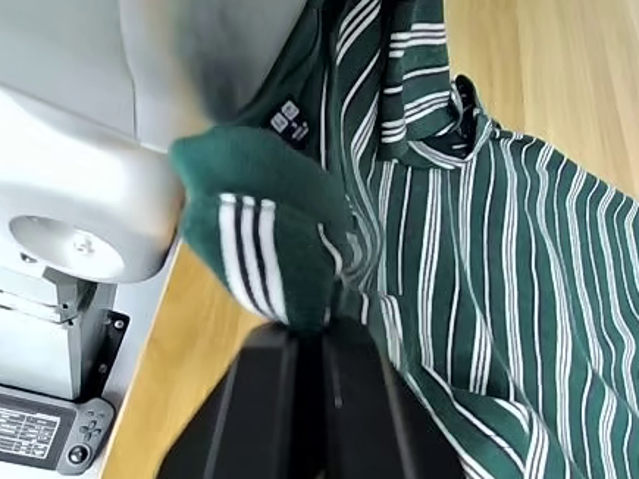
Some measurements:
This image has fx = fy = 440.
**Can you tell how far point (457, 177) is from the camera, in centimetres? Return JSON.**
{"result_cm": 33.4}

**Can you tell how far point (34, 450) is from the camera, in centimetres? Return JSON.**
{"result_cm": 56.1}

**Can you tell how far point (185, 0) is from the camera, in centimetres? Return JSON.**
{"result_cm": 9.5}

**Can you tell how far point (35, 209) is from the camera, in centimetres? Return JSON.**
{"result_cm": 16.6}

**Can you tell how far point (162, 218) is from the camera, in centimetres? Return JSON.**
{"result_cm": 17.9}

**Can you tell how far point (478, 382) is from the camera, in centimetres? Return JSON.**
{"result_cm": 26.1}

